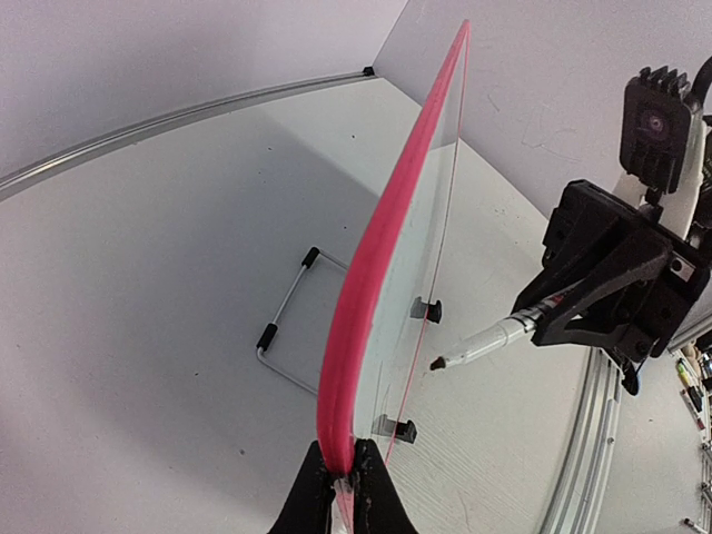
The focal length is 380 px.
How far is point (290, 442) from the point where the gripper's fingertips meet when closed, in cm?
24.3

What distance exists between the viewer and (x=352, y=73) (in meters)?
0.834

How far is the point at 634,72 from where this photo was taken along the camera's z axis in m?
0.540

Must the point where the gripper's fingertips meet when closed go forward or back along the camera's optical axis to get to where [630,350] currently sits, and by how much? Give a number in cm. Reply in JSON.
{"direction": "forward", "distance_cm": 7.3}

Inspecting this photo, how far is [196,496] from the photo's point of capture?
245 mm

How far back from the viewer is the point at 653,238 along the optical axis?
14.5cm

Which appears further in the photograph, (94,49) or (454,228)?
(454,228)

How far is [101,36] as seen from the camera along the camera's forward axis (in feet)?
1.037

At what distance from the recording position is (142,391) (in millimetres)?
276

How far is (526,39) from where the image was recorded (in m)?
0.648

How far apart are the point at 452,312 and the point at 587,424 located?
0.286 meters

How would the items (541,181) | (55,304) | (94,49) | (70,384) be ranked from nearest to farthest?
(70,384), (55,304), (94,49), (541,181)

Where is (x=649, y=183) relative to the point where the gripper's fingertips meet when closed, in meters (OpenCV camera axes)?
(0.143, -0.089, 0.044)

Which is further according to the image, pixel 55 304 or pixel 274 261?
pixel 274 261

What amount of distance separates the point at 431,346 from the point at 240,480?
259 millimetres

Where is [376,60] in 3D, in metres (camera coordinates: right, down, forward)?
(0.078, -0.515, 0.885)

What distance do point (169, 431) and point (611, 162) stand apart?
2.900ft

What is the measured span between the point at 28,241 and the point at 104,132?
0.643 feet

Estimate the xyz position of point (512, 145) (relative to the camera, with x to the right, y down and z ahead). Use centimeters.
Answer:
(38.0, -26.4, 78.4)

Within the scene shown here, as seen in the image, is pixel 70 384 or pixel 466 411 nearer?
pixel 70 384

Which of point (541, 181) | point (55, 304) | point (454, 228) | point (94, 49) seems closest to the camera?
point (55, 304)

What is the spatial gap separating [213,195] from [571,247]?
383mm

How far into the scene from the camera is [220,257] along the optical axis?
38.4 cm

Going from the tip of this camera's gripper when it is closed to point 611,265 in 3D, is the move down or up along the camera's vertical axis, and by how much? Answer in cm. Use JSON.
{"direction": "up", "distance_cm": 5.0}

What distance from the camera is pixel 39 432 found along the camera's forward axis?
21.3cm

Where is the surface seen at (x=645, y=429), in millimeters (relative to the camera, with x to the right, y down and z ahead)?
(558, 316, 503)

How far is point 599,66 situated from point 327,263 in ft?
2.234
